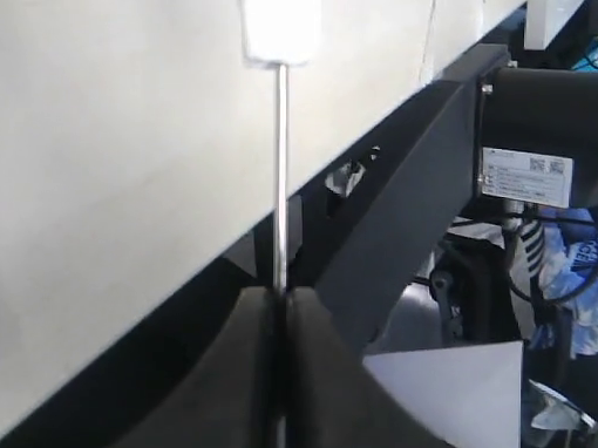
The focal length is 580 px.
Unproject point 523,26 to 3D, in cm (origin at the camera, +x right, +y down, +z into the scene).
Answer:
(30.2, -26.6, 77.7)

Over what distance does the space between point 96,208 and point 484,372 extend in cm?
20.9

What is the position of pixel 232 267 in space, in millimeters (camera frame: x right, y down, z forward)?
(-28, 19, 247)

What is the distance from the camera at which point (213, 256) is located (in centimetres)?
21.1

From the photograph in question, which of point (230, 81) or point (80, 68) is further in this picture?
point (230, 81)

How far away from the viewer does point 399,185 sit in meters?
0.39

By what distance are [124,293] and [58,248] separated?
0.03 m

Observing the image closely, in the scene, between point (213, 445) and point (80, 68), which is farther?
point (80, 68)

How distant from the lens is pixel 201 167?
0.20 m

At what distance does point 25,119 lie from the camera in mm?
136

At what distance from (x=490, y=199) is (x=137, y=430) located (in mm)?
439

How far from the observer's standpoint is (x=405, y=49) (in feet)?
1.12

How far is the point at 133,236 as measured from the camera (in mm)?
174

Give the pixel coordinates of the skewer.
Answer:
(279, 177)

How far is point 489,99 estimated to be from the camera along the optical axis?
0.41 meters

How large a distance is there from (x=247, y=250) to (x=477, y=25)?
0.33m

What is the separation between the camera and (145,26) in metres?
0.16

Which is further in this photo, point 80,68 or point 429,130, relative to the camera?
point 429,130
